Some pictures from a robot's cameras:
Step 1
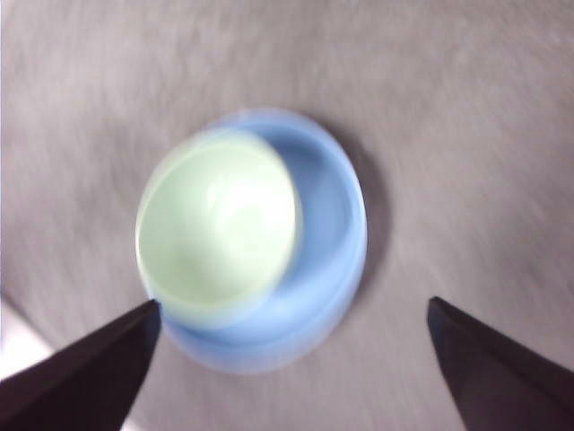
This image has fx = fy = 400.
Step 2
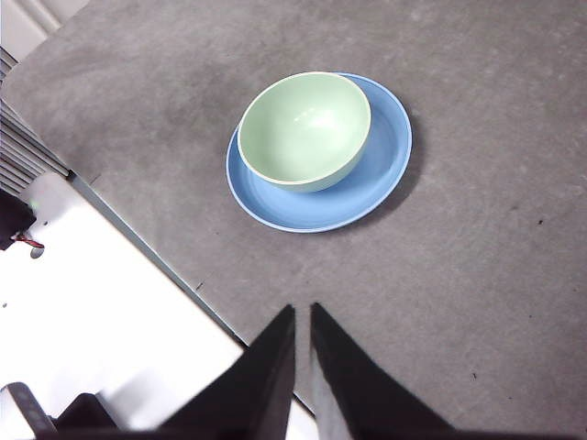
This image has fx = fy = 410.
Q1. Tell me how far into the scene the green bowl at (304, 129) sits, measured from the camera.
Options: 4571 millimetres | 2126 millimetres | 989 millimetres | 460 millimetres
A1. 460 millimetres

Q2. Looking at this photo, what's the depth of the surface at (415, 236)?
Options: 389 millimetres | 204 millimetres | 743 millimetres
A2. 389 millimetres

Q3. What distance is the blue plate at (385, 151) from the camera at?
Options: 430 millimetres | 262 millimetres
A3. 430 millimetres

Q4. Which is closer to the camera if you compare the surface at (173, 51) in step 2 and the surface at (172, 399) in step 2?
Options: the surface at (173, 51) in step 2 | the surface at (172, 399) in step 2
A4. the surface at (172, 399) in step 2

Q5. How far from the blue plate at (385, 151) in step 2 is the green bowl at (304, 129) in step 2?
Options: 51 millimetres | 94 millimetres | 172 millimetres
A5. 94 millimetres

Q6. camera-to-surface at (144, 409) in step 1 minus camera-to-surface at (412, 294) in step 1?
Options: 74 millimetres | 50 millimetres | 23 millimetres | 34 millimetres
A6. 74 millimetres

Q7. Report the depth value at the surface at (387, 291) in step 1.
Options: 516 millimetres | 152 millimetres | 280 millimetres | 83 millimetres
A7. 280 millimetres

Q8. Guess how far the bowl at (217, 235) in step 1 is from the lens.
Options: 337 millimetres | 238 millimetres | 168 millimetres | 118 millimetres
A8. 337 millimetres

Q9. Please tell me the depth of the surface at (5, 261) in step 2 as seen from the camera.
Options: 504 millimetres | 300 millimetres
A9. 504 millimetres

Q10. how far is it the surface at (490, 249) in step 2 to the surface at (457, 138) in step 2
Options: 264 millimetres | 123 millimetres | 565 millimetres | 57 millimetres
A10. 123 millimetres

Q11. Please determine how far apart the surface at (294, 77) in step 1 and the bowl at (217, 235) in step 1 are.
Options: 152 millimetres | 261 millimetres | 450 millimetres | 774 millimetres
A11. 152 millimetres

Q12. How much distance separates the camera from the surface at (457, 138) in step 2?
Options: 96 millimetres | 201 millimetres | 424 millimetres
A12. 424 millimetres

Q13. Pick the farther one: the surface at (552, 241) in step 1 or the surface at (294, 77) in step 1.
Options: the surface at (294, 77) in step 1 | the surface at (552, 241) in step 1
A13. the surface at (294, 77) in step 1

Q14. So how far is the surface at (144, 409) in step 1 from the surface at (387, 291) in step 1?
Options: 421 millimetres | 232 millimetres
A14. 232 millimetres

